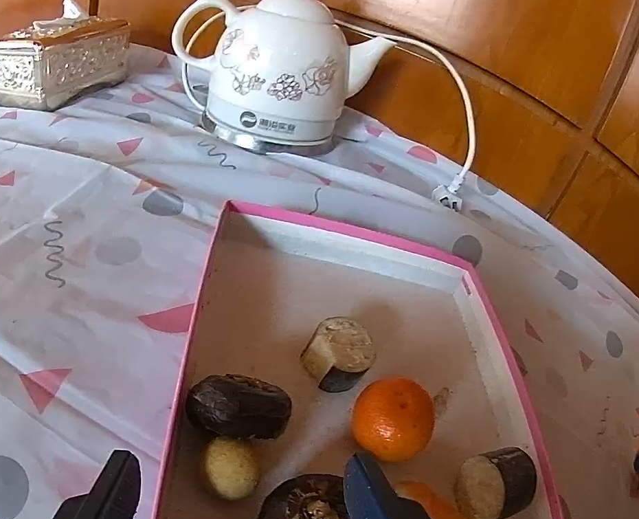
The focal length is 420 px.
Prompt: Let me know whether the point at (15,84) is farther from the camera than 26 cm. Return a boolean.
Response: true

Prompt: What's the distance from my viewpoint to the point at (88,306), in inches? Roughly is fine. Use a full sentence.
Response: The point at (88,306) sits 8 in from the camera.

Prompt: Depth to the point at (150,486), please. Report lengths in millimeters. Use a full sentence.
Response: Seen from the camera, the point at (150,486) lies at a depth of 142 mm.

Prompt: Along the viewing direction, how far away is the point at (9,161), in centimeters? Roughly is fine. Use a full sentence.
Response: From the viewpoint of this photo, the point at (9,161) is 30 cm away.

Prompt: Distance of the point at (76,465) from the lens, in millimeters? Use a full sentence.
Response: Measured from the camera, the point at (76,465) is 135 mm away.

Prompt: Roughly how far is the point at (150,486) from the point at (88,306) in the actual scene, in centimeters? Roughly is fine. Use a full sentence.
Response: Going straight from the point at (150,486) to the point at (88,306) covers 11 cm.

